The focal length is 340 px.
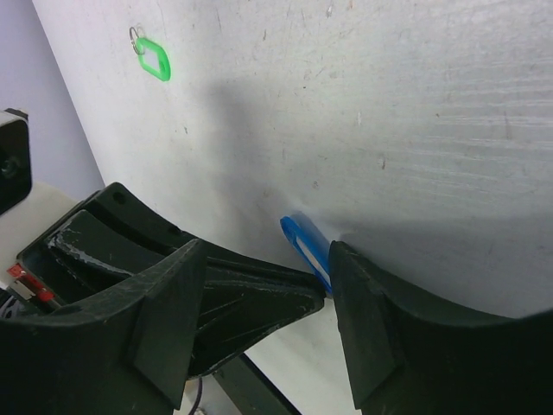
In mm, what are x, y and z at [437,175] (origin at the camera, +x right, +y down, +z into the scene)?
(48, -9, 100)

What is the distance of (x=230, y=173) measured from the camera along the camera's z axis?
0.211 meters

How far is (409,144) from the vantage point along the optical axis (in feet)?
0.341

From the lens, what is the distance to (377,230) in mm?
128

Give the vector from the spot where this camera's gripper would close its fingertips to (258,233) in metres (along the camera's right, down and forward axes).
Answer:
(-0.007, -0.002, 0.060)

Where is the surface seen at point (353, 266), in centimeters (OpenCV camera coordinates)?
(2.7, 2.0, 11.4)

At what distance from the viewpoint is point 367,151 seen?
118 millimetres

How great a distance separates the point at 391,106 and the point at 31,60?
0.767 m

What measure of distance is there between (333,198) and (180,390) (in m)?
0.090

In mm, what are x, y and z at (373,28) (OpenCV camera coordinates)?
(29, -52, 99)

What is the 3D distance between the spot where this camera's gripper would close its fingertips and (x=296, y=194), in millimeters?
31

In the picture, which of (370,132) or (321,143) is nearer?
(370,132)

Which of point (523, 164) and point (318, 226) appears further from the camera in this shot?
point (318, 226)

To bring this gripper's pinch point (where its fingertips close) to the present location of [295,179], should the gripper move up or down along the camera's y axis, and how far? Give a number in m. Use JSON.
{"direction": "up", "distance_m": 0.031}

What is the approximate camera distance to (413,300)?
8.3 centimetres

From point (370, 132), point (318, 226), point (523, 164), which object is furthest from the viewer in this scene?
point (318, 226)

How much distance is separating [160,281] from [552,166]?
4.05 inches

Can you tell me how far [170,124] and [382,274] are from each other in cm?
21.3

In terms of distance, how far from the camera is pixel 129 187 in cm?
49.5

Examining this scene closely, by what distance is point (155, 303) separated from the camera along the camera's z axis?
86 millimetres

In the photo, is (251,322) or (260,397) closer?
(251,322)

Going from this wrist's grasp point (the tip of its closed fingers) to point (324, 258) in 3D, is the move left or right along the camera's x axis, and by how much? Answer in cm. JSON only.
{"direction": "right", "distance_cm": 2.6}

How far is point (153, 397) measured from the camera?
85mm

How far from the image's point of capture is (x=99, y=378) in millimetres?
60

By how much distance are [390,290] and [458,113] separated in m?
0.050

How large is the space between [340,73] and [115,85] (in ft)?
1.023

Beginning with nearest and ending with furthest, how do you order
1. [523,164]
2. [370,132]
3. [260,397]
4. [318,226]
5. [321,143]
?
[523,164] < [370,132] < [321,143] < [318,226] < [260,397]
